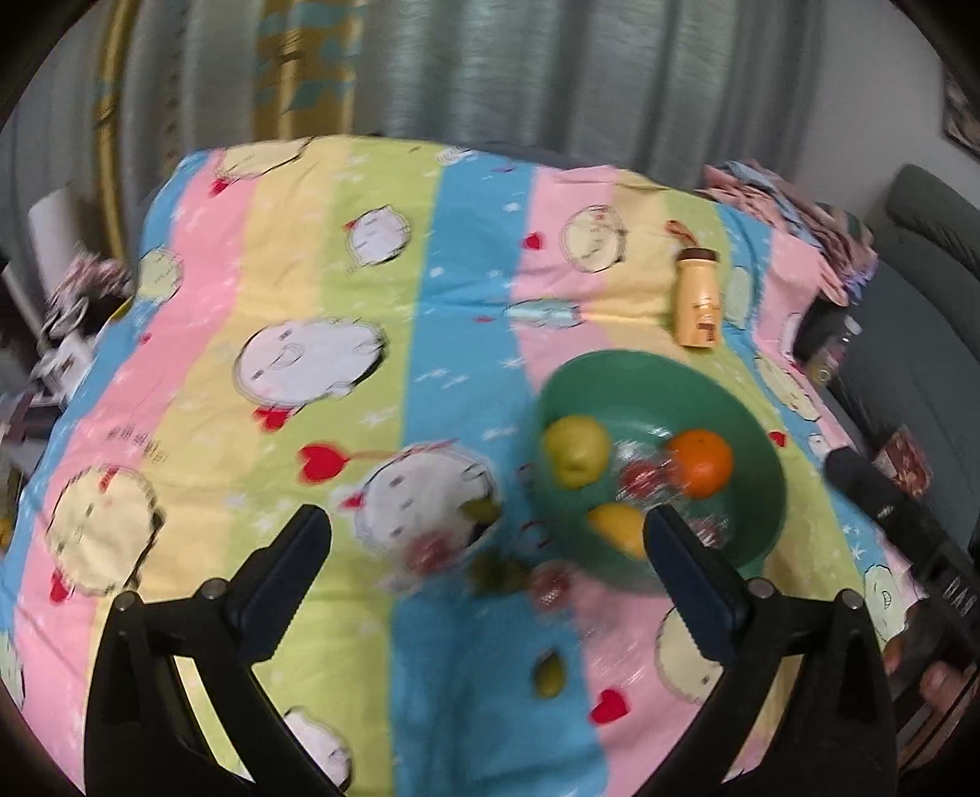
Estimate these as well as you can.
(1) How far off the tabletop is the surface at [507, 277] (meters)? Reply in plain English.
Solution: It's 0.036 metres up.
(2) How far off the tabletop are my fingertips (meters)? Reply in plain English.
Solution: I'd estimate 0.124 metres.
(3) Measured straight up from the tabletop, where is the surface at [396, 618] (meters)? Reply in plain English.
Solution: It's 0.000 metres up.
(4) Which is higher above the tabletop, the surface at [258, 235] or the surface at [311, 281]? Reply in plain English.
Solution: The surface at [258, 235] is higher.
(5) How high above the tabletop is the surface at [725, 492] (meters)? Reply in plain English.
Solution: It's 0.023 metres up.
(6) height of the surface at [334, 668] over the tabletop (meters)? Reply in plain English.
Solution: Its height is 0.000 metres.
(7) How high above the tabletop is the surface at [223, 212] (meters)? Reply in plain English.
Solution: Its height is 0.124 metres.
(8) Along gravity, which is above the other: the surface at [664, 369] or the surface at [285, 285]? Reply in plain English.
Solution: The surface at [664, 369] is higher.
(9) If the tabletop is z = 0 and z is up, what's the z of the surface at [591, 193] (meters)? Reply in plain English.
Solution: It's 0.161 metres up.
